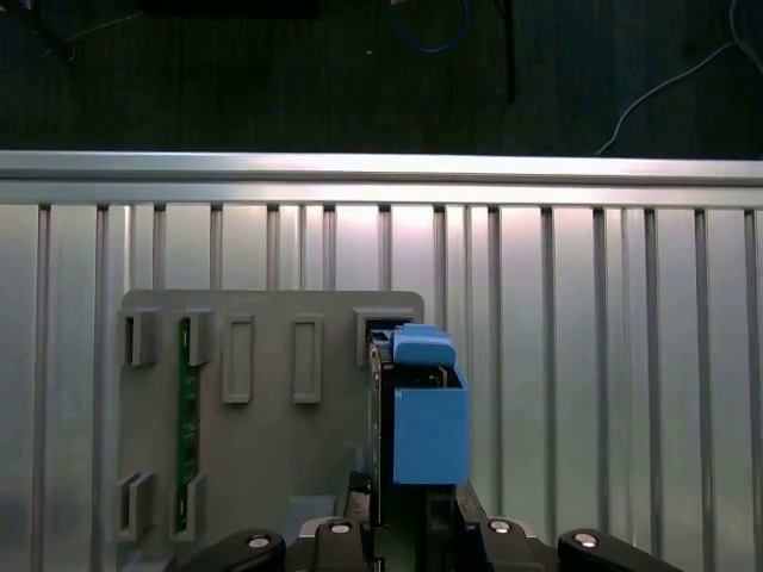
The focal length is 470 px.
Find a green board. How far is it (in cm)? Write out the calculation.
Position in the image: (186, 417)
Edges: (185, 529), (190, 320)
Size in pixels = √((190 - 185)² + (529 - 320)²) = 209 px
Physical size ≈ 13.4 cm
Depth = focal length × physical size / size in pixels = 470 × 13.4 / 209 = 30.1 cm
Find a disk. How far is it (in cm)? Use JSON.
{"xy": [423, 417], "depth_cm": 11.7}
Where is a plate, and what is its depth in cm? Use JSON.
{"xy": [275, 453], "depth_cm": 31.8}
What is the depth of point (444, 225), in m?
0.34
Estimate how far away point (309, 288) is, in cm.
33.2
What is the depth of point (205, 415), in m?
0.32
